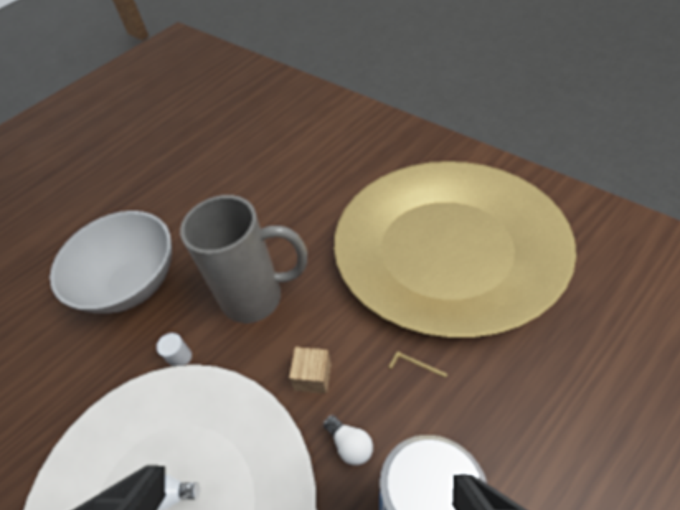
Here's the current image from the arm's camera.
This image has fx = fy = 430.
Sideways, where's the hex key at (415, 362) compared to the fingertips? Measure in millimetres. For the hex key at (415, 362): 96 millimetres to the right.
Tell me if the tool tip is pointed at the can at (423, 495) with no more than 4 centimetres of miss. No.
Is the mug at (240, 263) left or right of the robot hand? My answer: left.
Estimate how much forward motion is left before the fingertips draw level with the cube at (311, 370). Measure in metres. Around 0.252 metres forward.
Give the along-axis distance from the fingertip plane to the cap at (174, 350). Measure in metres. Approx. 0.284 metres.
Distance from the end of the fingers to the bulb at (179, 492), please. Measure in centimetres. I estimate 26.1 centimetres.
